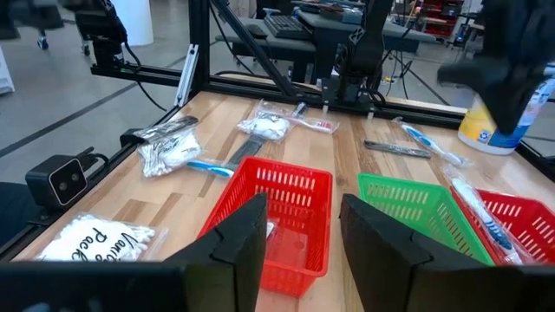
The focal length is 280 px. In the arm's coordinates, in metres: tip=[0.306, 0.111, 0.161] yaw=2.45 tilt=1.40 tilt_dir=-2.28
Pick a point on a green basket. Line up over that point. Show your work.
Green basket: at (419, 203)
Spot straight below the gripper: below the image
Gap right in the image ≈ 0.185 m
Gap up in the image ≈ 0.194 m
Image right, in the arm's axes = (cos(yaw), sin(yaw)) = (cos(2.45), sin(2.45)) = (-0.770, 0.638)
Image up, in the arm's axes = (-sin(yaw), cos(yaw)) = (-0.638, -0.770)
Move = gap right × image right + gap up × image up = 0.185 × (-0.770, 0.638) + 0.194 × (-0.638, -0.770) = (-0.266, -0.031) m
Target = tip + move = (0.306, 0.111) + (-0.266, -0.031) = (0.040, 0.080) m
Distance to move = √((-0.266)² + (-0.031)²) = 0.268 m
Lined up before moving (within 0.02 m)? 0.268 ≥ 0.02, so no
